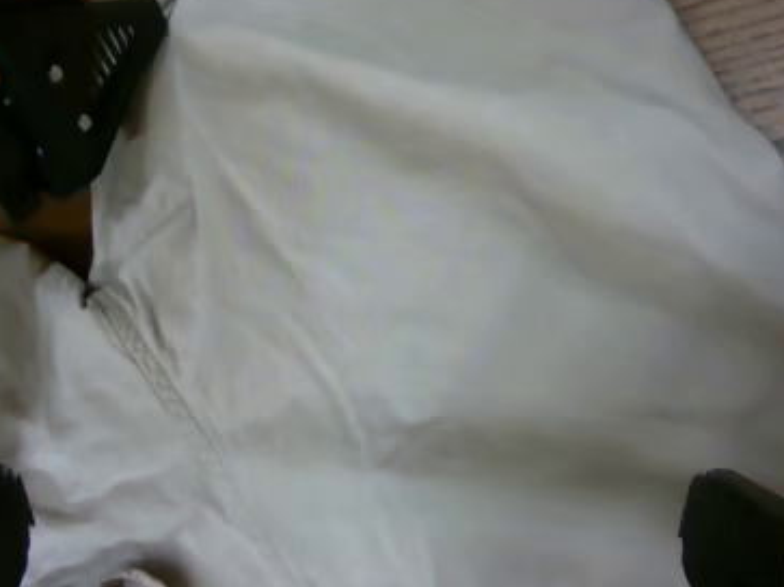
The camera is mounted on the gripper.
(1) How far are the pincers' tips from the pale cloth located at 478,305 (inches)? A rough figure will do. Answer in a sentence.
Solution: I estimate 6 in.
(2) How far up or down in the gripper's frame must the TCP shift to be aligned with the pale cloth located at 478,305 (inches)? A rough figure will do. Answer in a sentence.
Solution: It's 2 in down in the gripper's frame.
